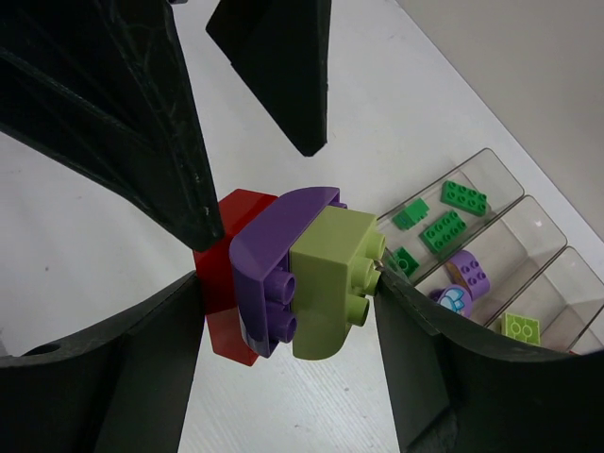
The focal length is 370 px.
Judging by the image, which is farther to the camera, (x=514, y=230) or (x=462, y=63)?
(x=462, y=63)

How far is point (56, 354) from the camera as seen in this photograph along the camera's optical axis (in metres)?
0.07

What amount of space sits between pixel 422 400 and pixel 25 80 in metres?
0.13

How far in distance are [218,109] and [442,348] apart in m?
0.45

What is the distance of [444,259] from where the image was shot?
46.4 cm

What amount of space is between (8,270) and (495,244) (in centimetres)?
56.6

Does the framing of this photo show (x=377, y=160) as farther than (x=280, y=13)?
Yes

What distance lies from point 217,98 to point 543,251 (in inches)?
18.69

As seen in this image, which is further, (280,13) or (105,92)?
(280,13)

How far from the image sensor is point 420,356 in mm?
87

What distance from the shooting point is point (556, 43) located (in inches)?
18.70

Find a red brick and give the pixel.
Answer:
(226, 283)

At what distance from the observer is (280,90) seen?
16.5 cm

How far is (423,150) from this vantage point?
20.85 inches

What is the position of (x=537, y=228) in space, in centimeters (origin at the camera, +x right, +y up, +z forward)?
(30.7, 0.1, 48.6)

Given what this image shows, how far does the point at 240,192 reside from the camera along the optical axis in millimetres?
149

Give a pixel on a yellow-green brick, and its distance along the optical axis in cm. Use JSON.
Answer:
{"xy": [330, 283], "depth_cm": 11.2}

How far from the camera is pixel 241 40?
161 mm

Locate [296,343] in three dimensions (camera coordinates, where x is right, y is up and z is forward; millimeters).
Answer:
(-2, -40, 130)
